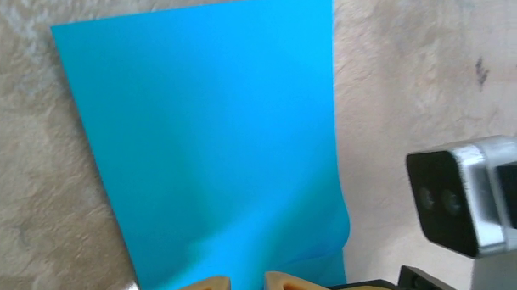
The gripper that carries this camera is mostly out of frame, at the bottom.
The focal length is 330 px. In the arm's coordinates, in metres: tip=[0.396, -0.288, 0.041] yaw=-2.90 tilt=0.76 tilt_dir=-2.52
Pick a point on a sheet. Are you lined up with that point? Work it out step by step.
Sheet: pixel (211, 135)
Going straight down, the gripper lands at: (203, 261)
Error right in the picture: about 0.004 m
Error up in the picture: about 0.041 m
Picture right, in the arm's axes = (cos(yaw), sin(yaw)) = (cos(-2.90), sin(-2.90)) = (-0.971, -0.239)
Picture up, in the arm's axes = (-sin(yaw), cos(yaw)) = (0.239, -0.971)
Move = error right * picture right + error up * picture up = 0.004 * (-0.971, -0.239) + 0.041 * (0.239, -0.971) = (0.006, -0.041) m
Goal = tip + move = (0.396, -0.288) + (0.006, -0.041) = (0.402, -0.329) m
Distance to move = sqrt(0.006^2 + (-0.041)^2) = 0.041 m
Lined up (within 0.02 m)? 0.041 >= 0.02, so no
